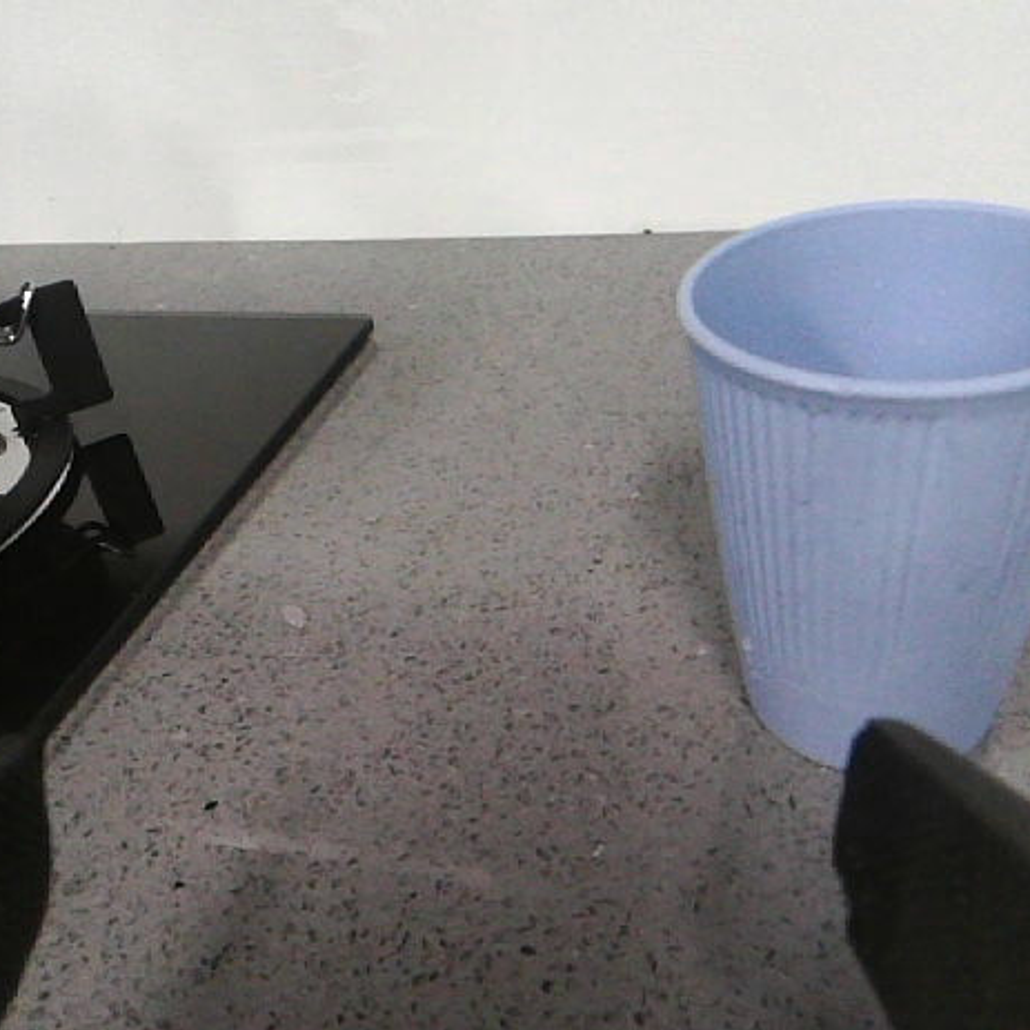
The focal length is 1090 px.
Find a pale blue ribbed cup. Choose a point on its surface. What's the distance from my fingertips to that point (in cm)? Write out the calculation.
Where the fingertips would meet: pixel (461, 806), depth ≈ 11.7 cm
Pale blue ribbed cup: pixel (908, 361), depth ≈ 23.5 cm
Forward = object depth - fingertip depth = 23.5 - 11.7 = 11.8 cm
Right of the fingertips ≈ 9.7 cm
Down from the fingertips ≈ -6.4 cm
Distance = √(forward² + right² + down²) = √(11.8² + 9.7² + (-6.4)²) = 16.6 cm
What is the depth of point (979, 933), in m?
0.092
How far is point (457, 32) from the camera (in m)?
0.495
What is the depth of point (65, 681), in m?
0.302
